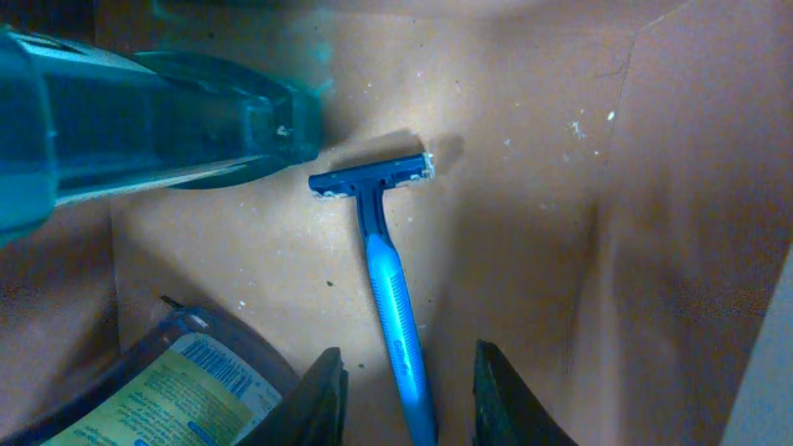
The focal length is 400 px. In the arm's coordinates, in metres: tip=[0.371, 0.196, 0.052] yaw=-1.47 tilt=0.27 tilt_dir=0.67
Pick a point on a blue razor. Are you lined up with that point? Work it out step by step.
Blue razor: pixel (362, 181)
Going straight down, the gripper lands at: (413, 294)
Error right in the picture ≈ -0.019 m
Error up in the picture ≈ 0.039 m
Picture right, in the arm's axes = (cos(yaw), sin(yaw)) = (cos(-1.47), sin(-1.47)) = (0.101, -0.995)
Picture up, in the arm's axes = (-sin(yaw), cos(yaw)) = (0.995, 0.101)
Move = error right * picture right + error up * picture up = -0.019 * (0.101, -0.995) + 0.039 * (0.995, 0.101) = (0.037, 0.023) m
Goal = tip + move = (0.371, 0.196) + (0.037, 0.023) = (0.408, 0.219) m
Distance to move = sqrt(0.037^2 + 0.023^2) = 0.044 m
Lined up (within 0.02 m)? 0.044 >= 0.02, so no
